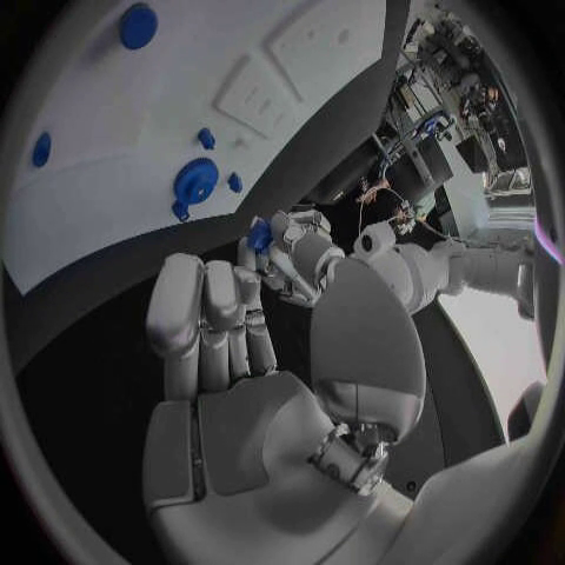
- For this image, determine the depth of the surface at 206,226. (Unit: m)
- Depth: 0.312 m.
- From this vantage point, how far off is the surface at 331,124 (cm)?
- Depth: 26.4 cm.
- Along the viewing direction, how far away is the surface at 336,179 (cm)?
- Estimated at 112.4 cm.
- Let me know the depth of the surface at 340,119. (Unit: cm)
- It's roughly 26.4 cm from the lens.
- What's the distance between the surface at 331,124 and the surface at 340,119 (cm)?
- About 3.0 cm apart.
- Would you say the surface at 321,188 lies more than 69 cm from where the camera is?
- yep
